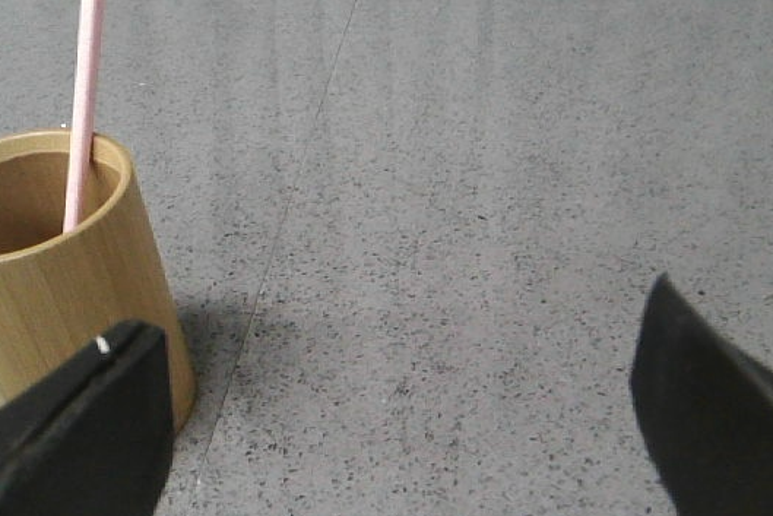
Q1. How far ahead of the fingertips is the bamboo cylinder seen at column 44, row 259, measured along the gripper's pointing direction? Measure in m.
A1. About 0.116 m.

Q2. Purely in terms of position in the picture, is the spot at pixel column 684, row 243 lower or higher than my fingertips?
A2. Higher.

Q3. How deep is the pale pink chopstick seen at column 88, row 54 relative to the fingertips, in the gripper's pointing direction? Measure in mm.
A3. About 175 mm.

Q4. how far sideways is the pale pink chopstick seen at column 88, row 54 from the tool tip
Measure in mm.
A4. 116 mm left.

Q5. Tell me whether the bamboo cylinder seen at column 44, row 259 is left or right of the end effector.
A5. Left.

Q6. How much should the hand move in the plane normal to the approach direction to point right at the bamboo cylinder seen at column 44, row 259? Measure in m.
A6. 0.116 m left / 0.042 m down.

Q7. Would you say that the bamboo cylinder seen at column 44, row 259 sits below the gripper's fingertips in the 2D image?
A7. No.

